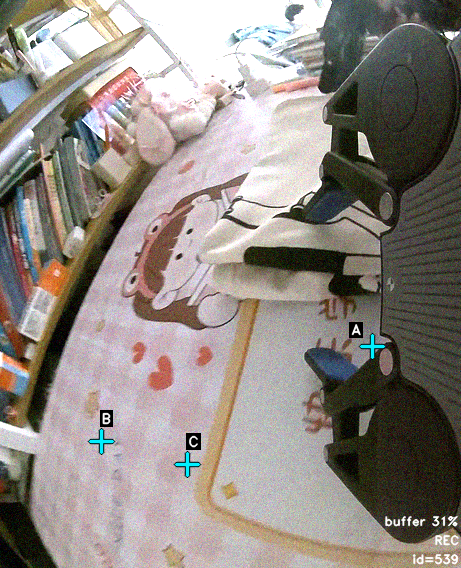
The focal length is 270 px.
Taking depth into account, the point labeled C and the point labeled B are 13 centimeters apart.
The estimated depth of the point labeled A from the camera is 14 centimeters.
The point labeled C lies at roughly 16 centimeters from the camera.
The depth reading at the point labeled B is 22 centimeters.
